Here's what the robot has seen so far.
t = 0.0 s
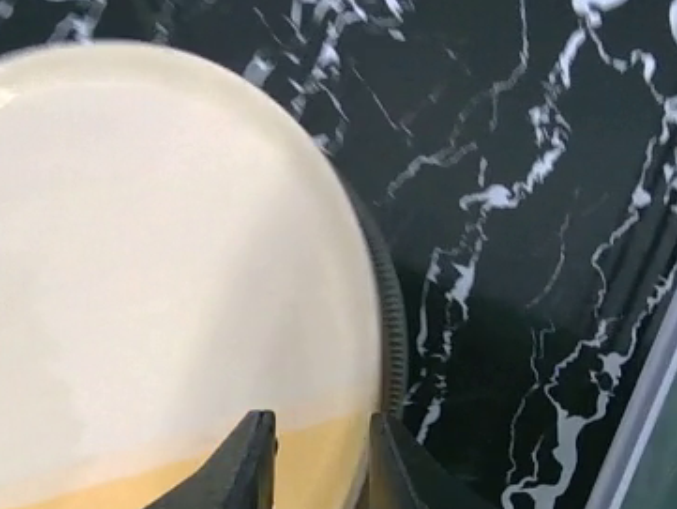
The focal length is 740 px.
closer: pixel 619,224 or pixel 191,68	Pixel 191,68
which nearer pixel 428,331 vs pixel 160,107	Pixel 160,107
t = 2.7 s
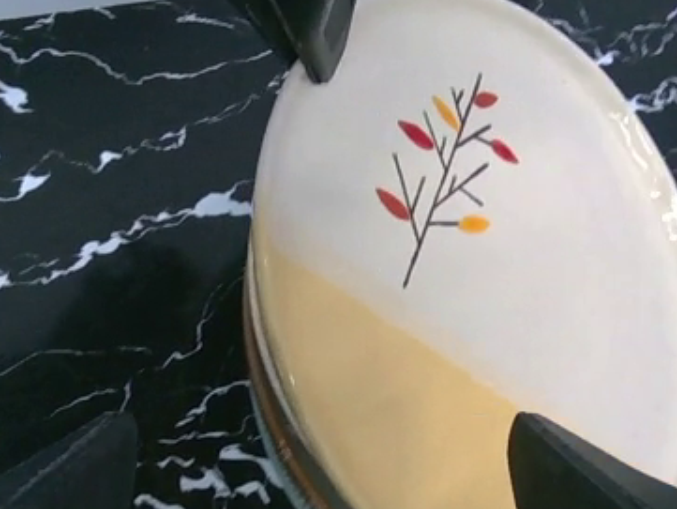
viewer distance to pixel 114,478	130 mm
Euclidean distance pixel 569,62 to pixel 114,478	232 mm
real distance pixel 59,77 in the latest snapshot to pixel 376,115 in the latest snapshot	172 mm
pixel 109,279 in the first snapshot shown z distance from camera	228 mm
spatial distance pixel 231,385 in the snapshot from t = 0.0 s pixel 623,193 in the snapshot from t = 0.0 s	183 mm
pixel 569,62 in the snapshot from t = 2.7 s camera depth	288 mm
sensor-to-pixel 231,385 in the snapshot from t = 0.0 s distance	207 mm
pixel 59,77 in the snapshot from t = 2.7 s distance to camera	332 mm
